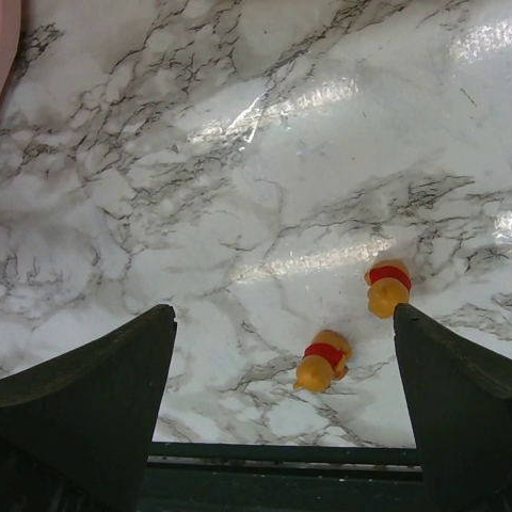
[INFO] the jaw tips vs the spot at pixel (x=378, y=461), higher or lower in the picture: Higher.
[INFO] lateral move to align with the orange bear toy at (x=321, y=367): Right 2 cm.
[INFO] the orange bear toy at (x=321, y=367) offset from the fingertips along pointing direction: 5 cm.
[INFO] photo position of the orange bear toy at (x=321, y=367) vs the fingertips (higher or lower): Lower.
